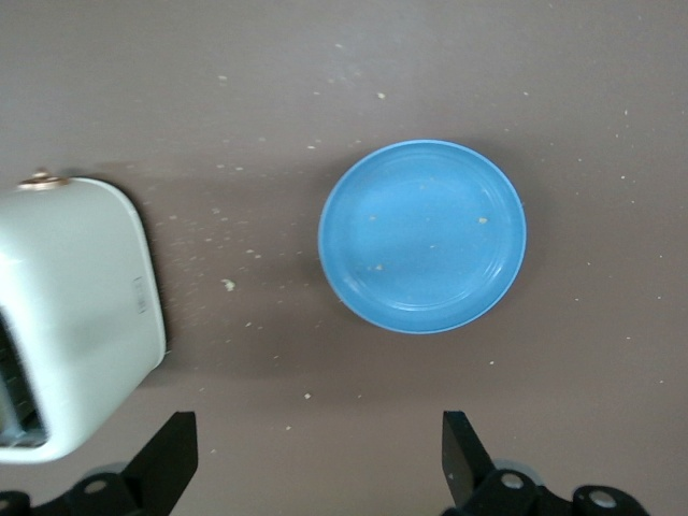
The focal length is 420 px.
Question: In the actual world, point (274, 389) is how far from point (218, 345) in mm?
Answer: 87 mm

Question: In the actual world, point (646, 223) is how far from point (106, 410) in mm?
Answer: 548 mm

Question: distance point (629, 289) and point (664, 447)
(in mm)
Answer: 224 mm

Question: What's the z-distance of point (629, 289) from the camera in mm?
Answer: 432 mm

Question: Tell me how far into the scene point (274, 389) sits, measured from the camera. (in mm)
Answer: 510 mm

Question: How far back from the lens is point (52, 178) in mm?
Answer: 394 mm

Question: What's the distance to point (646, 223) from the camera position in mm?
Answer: 406 mm

